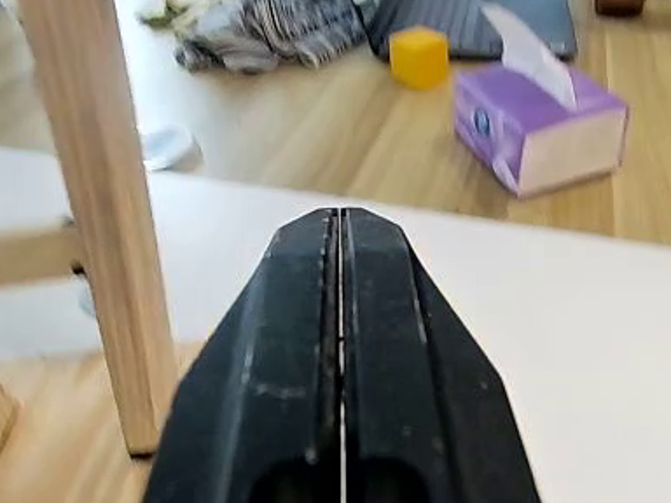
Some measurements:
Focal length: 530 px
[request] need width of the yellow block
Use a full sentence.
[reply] The real-world width of the yellow block is close to 5.6 cm.
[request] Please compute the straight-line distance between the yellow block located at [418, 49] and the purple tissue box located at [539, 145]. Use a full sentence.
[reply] The straight-line distance between the yellow block located at [418, 49] and the purple tissue box located at [539, 145] is 19.5 cm.
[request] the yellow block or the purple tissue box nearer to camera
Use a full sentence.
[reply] Of the two, the yellow block and the purple tissue box, the one nearest the camera is the purple tissue box.
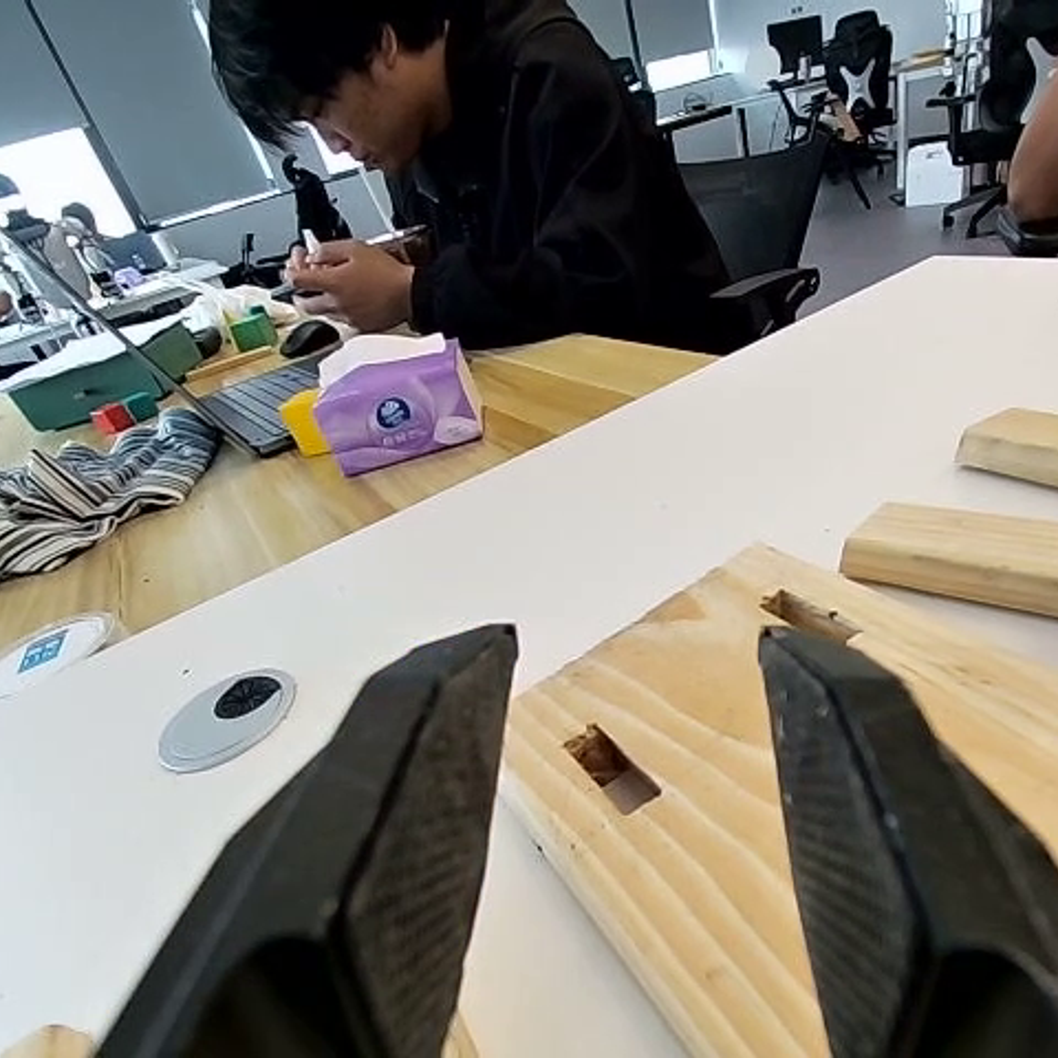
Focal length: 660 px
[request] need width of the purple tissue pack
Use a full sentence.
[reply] The real-world width of the purple tissue pack is close to 7.6 cm.
